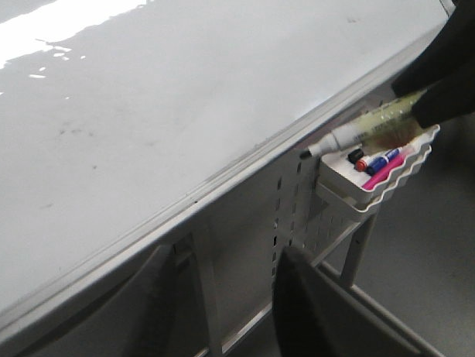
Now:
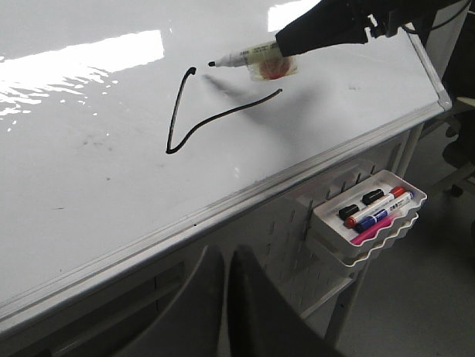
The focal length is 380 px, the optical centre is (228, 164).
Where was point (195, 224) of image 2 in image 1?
[196, 201]
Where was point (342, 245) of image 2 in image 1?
[353, 190]
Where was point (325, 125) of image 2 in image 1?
[325, 69]
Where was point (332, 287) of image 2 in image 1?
[346, 227]
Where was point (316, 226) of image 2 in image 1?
[325, 174]
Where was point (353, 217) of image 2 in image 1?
[363, 160]
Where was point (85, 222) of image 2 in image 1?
[77, 219]
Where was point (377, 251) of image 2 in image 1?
[390, 192]
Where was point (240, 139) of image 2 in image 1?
[233, 101]
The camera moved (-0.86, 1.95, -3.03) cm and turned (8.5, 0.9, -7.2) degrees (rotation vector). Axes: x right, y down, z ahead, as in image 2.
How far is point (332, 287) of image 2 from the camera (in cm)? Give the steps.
Same point in image 1: (346, 227)
Lens distortion: small
Without the rotation = (346, 227) rotated by (-8.5, -0.9, 7.2) degrees = (331, 301)
Shift in y = 301 - 287 = 14 px
Pixels from centre = 301 - 164 = 137 px
Depth = (focal length * move down - pixels from centre * move ahead) / shift = (380 * 1.95 - 137 * (-3.03)) / 14 = (741 - (-415.11)) / 14 = 1156.11 / 14 = 82.6 cm
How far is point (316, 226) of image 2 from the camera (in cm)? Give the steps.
Same point in image 1: (325, 174)
Lens distortion: small
Without the rotation = (325, 174) rotated by (-8.5, -0.9, 7.2) degrees = (315, 243)
Shift in y = 243 - 226 = 17 px
Pixels from centre = 243 - 164 = 79 px
Depth = (focal length * move down - pixels from centre * move ahead) / shift = (380 * 1.95 - 79 * (-3.03)) / 17 = (741 - (-239.37)) / 17 = 980.37 / 17 = 57.7 cm
